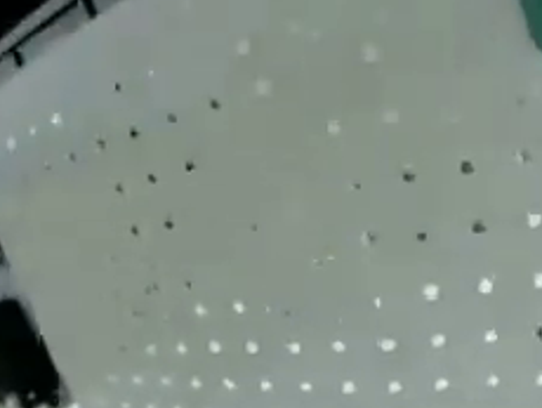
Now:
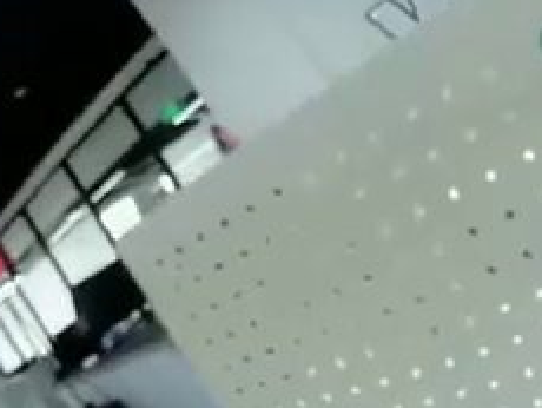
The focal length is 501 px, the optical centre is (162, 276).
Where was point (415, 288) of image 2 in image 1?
[276, 237]
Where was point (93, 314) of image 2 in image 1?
hidden
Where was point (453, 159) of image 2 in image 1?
[354, 80]
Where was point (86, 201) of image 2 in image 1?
hidden
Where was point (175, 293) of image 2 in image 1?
[13, 189]
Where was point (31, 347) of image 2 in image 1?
out of view
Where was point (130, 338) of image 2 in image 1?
hidden
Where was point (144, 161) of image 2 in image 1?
hidden
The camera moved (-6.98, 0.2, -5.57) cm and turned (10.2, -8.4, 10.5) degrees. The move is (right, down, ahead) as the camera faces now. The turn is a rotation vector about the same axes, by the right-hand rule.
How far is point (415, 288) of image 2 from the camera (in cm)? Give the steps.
Match in image 1: (276, 237)
Lens distortion: too large to triangulate
Depth ≈ 28.7 cm
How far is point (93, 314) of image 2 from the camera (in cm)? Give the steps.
Match in image 1: hidden, so can't triangulate
Depth ≈ 300.7 cm
